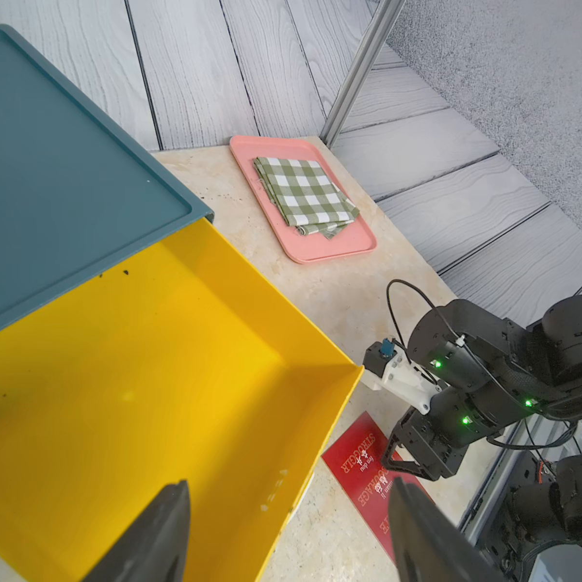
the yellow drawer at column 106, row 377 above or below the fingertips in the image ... above
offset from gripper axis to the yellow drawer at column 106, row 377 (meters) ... left 0.12 and down 0.05
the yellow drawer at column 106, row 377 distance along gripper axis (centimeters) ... 12
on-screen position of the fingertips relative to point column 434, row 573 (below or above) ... above
